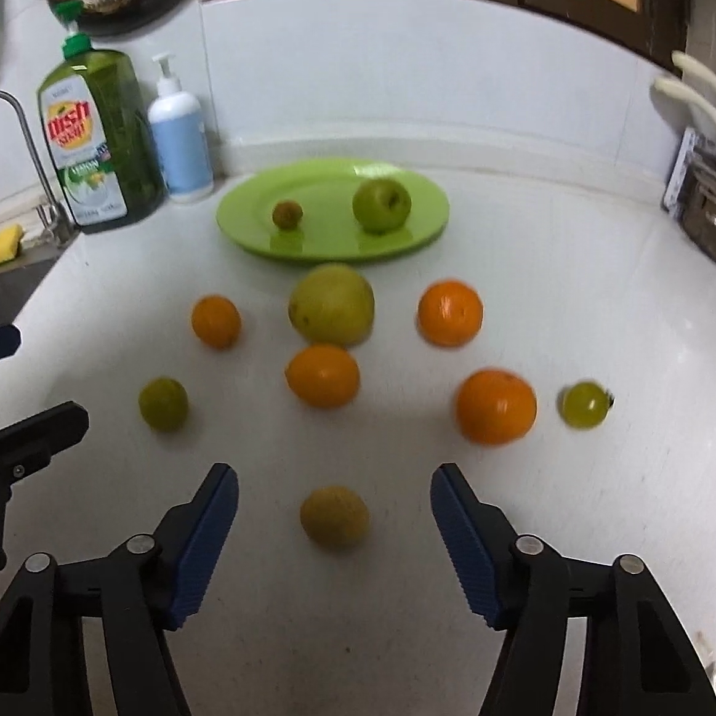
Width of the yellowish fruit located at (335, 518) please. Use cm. 2.9
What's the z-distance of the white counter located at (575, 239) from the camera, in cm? 33.2
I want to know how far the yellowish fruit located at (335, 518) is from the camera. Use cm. 14.7
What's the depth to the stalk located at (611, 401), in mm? 178
